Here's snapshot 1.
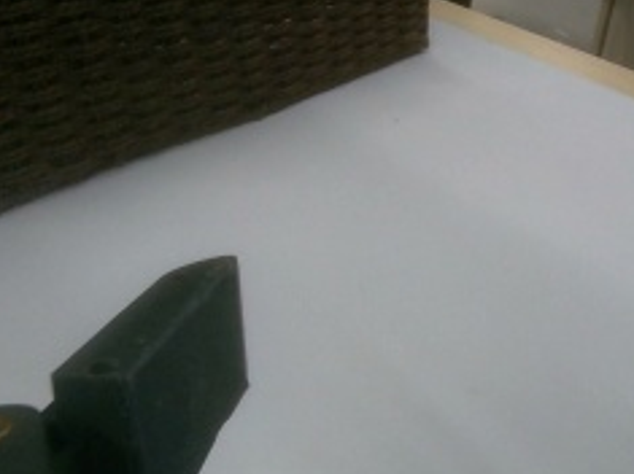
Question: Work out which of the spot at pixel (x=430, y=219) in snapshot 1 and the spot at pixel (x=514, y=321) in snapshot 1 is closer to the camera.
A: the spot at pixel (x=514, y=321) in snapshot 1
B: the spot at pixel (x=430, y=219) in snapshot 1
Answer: A

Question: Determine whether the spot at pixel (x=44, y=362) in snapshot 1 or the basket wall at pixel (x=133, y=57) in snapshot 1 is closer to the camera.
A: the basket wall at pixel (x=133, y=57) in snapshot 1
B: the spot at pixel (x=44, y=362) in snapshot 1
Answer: B

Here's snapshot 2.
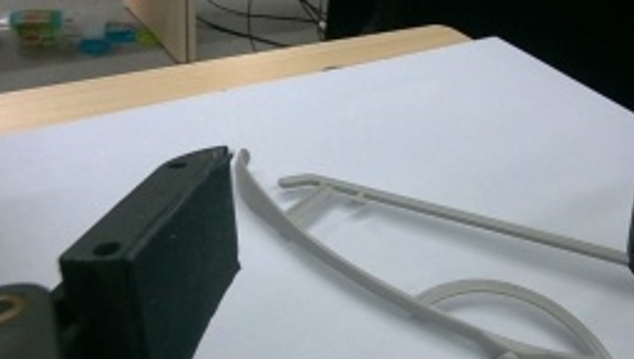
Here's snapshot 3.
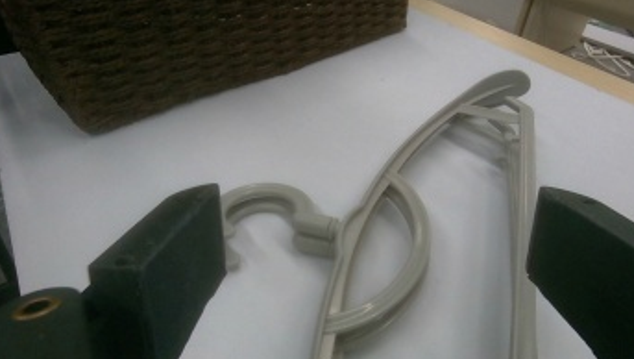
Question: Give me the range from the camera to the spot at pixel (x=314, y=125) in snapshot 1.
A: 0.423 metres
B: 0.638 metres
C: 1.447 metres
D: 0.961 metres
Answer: A

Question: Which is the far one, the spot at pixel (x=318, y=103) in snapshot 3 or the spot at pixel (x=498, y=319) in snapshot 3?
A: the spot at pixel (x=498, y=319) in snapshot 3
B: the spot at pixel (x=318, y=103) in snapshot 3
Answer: B

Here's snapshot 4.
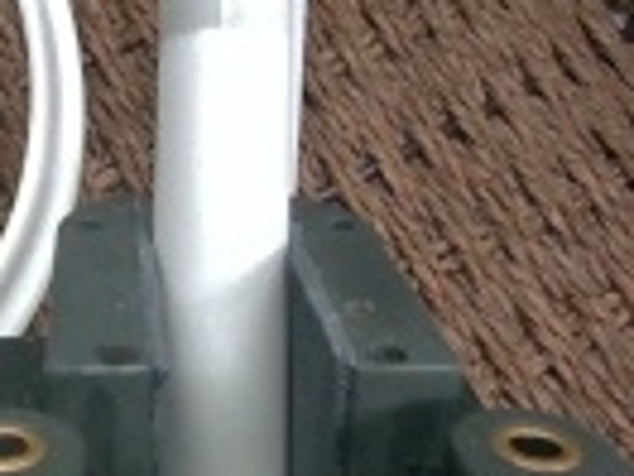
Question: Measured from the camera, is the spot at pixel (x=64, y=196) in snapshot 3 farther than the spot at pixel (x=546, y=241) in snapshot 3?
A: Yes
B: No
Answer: A

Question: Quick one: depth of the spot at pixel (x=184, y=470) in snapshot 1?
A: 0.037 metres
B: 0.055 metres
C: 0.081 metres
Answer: C

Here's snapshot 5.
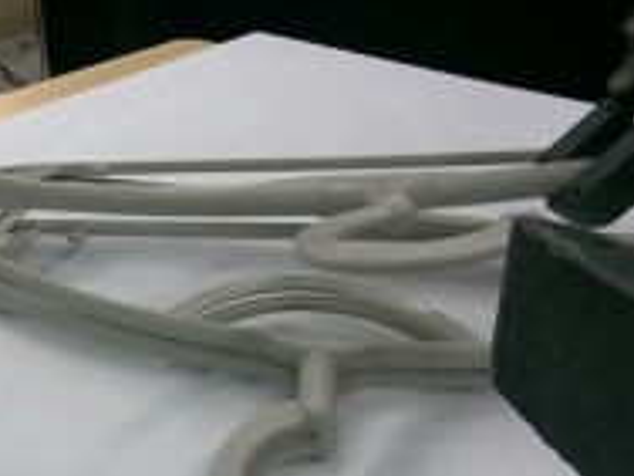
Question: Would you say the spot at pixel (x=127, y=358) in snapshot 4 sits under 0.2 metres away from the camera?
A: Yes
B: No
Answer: A

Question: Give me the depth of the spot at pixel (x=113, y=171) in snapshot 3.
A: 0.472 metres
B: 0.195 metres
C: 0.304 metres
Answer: C

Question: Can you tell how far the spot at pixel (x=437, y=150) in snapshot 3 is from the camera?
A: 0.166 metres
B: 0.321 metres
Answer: B

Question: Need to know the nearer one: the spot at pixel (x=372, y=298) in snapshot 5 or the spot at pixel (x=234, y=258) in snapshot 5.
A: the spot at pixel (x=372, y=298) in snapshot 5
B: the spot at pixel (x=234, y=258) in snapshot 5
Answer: A

